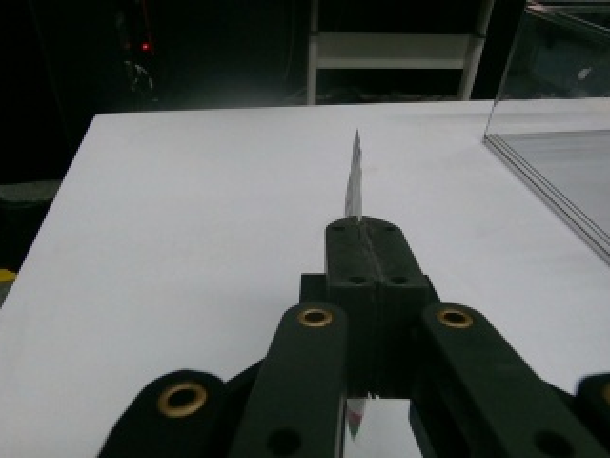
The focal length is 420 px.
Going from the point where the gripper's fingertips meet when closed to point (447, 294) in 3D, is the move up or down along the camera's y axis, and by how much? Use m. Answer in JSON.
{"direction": "down", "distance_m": 0.028}

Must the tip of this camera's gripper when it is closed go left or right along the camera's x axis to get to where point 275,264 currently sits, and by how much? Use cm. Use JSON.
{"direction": "left", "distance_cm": 3.0}

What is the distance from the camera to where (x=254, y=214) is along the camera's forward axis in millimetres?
273

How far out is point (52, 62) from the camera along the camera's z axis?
1.045m

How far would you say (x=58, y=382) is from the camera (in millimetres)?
178

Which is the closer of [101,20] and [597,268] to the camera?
[597,268]

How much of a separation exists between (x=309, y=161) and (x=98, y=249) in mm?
164

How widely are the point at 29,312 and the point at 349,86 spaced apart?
79.28 inches

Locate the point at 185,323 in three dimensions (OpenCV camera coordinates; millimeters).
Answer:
(-58, 46, 203)

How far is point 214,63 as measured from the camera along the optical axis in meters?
1.657

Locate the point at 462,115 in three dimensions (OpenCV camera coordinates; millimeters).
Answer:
(158, -114, 409)

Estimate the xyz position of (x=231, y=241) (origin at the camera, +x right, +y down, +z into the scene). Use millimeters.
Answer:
(-44, 8, 251)

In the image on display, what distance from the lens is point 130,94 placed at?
138.1 centimetres

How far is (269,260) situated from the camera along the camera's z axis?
0.784 ft

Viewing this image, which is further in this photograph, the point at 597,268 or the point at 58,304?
the point at 597,268

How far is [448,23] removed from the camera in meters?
1.807

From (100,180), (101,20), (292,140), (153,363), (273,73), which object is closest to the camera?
(153,363)

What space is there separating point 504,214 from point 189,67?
1.689 m

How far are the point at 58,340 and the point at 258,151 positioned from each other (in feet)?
0.655

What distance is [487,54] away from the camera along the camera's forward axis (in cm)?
199.2

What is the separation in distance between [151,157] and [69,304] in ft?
0.488

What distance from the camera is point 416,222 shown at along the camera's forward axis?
270 millimetres

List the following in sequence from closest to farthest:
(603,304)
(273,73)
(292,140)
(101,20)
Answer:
(603,304) < (292,140) < (101,20) < (273,73)

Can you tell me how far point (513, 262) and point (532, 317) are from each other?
0.139 ft

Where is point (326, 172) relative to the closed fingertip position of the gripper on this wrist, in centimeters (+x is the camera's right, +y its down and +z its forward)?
(0.4, -5.1, 20.4)

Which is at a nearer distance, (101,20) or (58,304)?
(58,304)

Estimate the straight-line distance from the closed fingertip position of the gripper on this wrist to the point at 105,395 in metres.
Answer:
0.129
